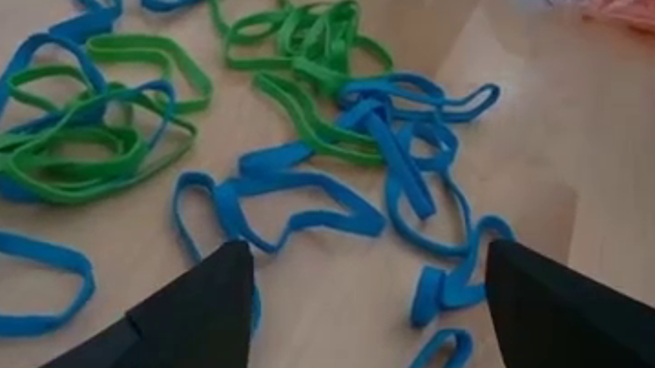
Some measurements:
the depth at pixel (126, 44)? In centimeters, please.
27.2 centimeters.
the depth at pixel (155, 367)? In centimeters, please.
6.3 centimeters.
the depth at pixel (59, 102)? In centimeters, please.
23.6 centimeters.
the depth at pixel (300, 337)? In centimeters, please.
19.1 centimeters.
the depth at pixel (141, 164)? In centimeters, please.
22.4 centimeters.
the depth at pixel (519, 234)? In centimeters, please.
25.0 centimeters.
